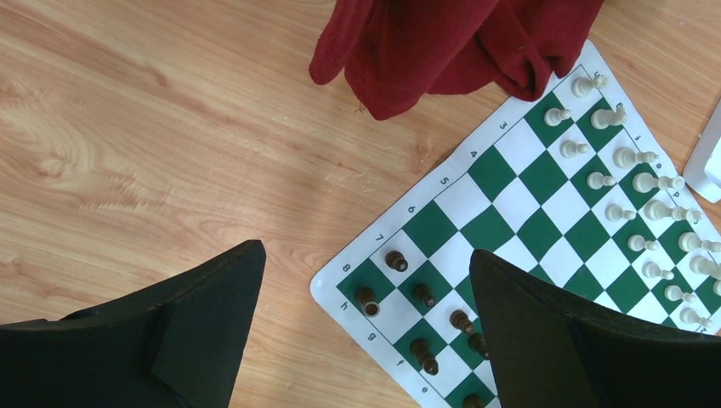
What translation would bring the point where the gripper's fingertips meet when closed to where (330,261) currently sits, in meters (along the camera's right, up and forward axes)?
(-0.030, -0.026, 0.157)

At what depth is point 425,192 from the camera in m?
0.314

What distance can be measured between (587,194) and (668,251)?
113 mm

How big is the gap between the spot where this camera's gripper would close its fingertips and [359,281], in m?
0.169

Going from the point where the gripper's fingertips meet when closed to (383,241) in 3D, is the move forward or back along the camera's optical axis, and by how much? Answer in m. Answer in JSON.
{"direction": "forward", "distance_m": 0.163}

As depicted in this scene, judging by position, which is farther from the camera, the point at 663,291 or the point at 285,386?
the point at 663,291

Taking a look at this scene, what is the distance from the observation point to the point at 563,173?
335 millimetres

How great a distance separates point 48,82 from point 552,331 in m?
0.345

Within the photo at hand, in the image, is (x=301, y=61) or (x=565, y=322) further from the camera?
(x=301, y=61)

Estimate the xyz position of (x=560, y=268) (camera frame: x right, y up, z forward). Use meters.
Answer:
(0.182, -0.057, 0.343)

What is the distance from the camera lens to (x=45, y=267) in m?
0.271

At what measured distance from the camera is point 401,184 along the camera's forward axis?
0.312m

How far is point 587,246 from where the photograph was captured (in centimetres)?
34.6

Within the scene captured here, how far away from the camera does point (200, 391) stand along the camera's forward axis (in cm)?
9.5

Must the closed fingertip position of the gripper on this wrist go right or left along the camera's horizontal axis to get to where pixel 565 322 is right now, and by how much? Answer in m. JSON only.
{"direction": "right", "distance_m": 0.042}

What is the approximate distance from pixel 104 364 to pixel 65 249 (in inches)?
11.00

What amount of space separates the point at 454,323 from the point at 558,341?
0.854 ft

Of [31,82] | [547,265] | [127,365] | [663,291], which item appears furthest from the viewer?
[663,291]

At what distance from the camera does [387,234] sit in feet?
1.024

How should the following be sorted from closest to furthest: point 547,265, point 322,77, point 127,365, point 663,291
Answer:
point 127,365 → point 322,77 → point 547,265 → point 663,291

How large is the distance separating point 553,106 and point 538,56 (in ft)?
0.246

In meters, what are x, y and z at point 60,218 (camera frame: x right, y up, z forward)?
(-0.228, -0.008, 0.270)

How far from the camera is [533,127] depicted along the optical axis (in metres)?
0.325

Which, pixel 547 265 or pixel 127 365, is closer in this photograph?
pixel 127 365

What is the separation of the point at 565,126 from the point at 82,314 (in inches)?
14.30

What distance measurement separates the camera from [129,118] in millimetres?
271

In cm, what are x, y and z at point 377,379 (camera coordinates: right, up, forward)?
(0.9, -15.2, 32.4)
